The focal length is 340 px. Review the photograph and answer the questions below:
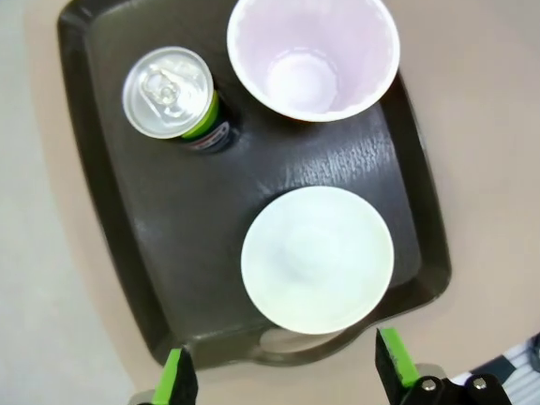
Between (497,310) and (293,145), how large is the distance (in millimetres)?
315

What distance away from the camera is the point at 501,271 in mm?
329

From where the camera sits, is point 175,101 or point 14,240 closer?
point 175,101

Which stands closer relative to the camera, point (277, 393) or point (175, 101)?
point (175, 101)

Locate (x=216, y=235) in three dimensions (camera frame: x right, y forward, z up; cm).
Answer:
(-4.7, 29.5, -2.9)

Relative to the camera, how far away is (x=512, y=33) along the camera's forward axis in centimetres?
31.3

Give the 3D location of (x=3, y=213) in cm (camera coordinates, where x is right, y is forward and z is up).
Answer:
(-28.9, 28.9, -0.8)

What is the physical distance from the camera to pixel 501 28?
0.311m

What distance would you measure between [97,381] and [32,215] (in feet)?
0.637

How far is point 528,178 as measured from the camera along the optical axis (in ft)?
1.067

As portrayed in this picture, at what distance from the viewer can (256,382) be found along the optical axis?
30.9 centimetres

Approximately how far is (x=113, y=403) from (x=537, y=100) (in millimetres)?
627

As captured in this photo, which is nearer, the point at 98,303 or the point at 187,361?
the point at 187,361

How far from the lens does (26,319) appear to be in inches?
11.83

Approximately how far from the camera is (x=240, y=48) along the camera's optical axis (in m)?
0.189

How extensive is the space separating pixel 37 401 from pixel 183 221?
0.330 meters

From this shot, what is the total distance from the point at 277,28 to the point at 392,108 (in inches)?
4.72

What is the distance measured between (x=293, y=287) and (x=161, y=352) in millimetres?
156

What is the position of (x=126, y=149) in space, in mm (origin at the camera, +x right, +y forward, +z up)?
(-130, 286, 49)

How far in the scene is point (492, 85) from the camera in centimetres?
31.3

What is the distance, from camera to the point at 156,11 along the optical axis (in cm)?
27.1
